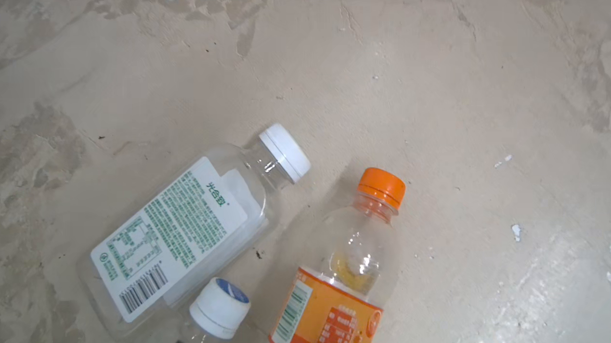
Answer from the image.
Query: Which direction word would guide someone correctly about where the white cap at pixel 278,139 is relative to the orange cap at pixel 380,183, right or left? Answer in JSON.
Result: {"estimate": "left"}
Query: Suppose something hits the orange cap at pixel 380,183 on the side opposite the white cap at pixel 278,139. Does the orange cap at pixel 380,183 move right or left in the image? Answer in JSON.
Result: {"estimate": "left"}
